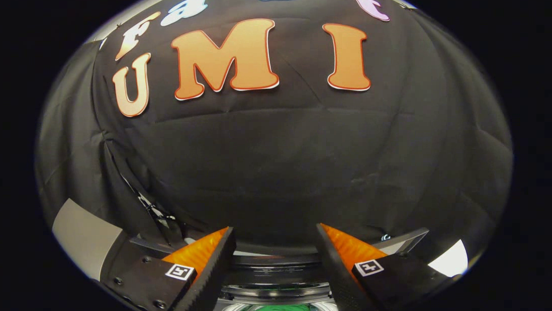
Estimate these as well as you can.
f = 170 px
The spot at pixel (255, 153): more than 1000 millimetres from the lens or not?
No
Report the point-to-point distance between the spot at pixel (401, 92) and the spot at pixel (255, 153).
My estimate is 682 millimetres.
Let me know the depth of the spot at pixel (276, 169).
Estimated at 682 millimetres.
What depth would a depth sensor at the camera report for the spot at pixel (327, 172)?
Approximately 677 millimetres.
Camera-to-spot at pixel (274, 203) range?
Maybe 779 millimetres.
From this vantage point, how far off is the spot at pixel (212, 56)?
The depth is 454 millimetres.
